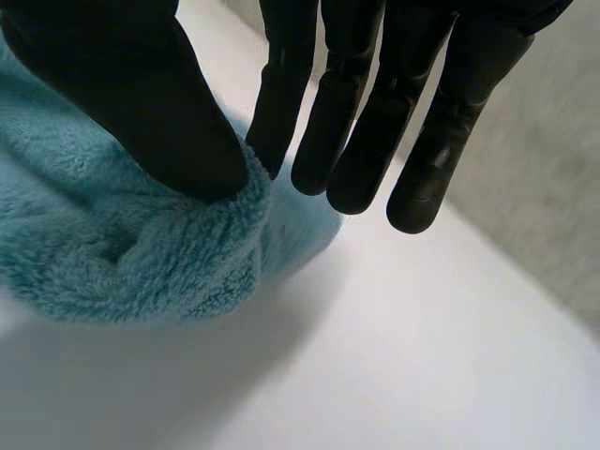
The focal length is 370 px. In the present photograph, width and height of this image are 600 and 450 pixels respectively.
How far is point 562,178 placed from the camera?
51.5 centimetres

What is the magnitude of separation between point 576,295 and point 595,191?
148mm

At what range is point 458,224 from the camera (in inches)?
23.02

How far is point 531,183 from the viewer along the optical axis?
0.534 metres

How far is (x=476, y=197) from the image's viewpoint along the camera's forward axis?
1.877ft

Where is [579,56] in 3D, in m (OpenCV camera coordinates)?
(0.383, -0.223, 0.495)

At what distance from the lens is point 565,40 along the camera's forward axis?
0.501 meters

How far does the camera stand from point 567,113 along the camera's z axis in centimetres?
50.6

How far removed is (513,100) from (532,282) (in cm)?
27.0

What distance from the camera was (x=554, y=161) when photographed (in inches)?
20.39

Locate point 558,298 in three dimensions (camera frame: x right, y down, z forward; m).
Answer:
(0.379, 0.111, 0.529)

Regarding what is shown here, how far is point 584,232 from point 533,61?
0.822ft

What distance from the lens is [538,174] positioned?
52.9cm

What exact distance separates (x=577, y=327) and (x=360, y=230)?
374 mm

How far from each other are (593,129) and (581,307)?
0.246m

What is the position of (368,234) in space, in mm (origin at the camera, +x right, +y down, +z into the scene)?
(81, 14, 415)

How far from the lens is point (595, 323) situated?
1.672 feet

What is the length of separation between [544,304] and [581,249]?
93 mm
